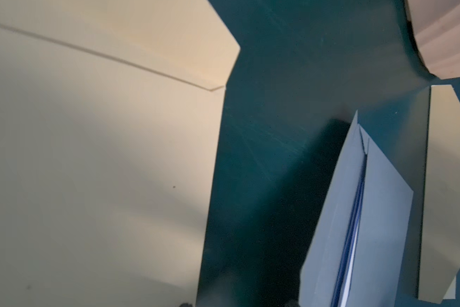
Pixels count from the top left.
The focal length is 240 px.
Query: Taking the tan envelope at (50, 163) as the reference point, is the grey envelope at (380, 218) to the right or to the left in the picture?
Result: Right
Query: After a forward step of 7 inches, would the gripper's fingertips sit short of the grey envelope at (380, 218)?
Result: No
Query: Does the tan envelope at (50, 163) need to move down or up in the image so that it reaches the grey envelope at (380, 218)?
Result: Down
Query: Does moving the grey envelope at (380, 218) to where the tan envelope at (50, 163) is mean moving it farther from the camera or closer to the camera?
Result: Closer
